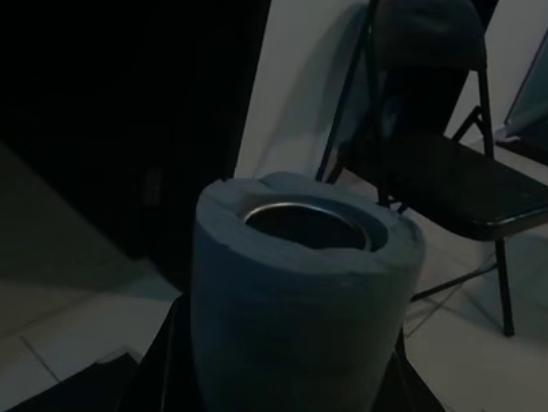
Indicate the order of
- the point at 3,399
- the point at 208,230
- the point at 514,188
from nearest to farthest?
the point at 208,230, the point at 3,399, the point at 514,188

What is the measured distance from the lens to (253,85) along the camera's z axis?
0.898 meters

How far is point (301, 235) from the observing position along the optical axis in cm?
7.7

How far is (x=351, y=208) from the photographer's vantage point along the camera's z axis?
0.248 feet

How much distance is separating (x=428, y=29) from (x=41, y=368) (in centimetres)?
93.2

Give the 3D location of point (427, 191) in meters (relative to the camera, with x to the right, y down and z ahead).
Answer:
(0.264, -0.027, 0.982)

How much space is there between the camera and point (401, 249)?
0.066 m

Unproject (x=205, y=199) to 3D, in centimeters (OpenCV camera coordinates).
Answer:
(-0.9, -0.1, 6.9)

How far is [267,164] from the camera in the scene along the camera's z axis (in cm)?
105.5

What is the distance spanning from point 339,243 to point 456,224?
0.922 meters

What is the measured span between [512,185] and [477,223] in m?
0.208

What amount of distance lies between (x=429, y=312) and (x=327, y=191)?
1.238 meters

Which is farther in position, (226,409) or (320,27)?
(320,27)

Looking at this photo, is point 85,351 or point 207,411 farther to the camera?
point 85,351

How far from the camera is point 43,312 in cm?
98.3

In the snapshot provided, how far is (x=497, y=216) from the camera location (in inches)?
37.43

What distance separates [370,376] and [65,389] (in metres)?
0.902

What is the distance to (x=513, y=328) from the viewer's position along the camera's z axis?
4.065 feet

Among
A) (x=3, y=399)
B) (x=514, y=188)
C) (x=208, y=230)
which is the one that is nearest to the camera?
(x=208, y=230)

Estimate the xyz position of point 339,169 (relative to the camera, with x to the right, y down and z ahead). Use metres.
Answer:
(0.124, -0.072, 1.076)

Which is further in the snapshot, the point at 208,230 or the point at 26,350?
the point at 26,350

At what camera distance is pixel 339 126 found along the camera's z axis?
1.214 meters

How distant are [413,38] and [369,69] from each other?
0.130 meters
